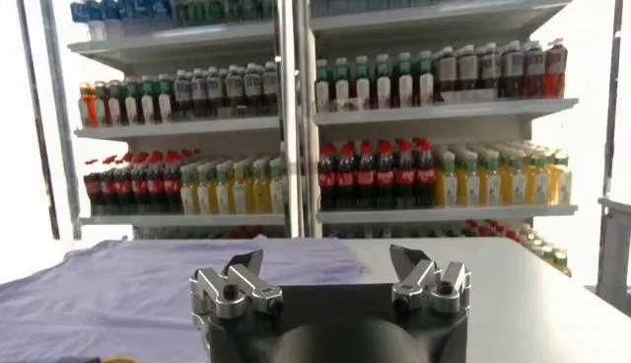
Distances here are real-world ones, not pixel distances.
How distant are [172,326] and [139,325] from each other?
0.117 ft

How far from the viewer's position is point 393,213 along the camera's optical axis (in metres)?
0.797

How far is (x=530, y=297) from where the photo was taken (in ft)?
1.196

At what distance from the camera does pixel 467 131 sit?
998mm

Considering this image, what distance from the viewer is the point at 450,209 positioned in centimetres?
79.7

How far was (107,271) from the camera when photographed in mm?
449

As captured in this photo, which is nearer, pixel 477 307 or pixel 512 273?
pixel 477 307

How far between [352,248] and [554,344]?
269mm

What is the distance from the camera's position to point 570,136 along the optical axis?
1160 millimetres

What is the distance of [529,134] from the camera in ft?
3.340

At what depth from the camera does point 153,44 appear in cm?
85.9

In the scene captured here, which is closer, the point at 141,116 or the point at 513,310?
the point at 513,310

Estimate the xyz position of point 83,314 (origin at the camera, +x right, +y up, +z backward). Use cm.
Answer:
(-25.6, -14.0, -35.2)

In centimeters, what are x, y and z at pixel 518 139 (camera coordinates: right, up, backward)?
(62.3, 14.4, -101.7)

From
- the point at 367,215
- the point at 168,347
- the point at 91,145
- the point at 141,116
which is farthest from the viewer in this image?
the point at 91,145

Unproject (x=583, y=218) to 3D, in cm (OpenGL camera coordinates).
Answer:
(91.0, -11.3, -111.6)

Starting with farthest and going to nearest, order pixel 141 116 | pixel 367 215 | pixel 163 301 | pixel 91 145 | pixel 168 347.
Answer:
pixel 91 145 → pixel 141 116 → pixel 367 215 → pixel 163 301 → pixel 168 347

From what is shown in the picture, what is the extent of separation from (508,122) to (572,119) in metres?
0.366

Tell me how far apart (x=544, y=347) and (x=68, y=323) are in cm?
46.8

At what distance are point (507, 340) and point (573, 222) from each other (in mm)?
1082

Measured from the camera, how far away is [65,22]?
1210 mm

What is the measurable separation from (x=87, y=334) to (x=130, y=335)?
0.146 ft
